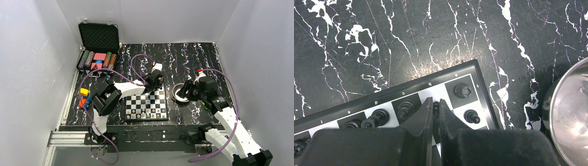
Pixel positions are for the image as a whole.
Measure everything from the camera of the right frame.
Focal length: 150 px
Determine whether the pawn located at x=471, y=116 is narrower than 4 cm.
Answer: yes
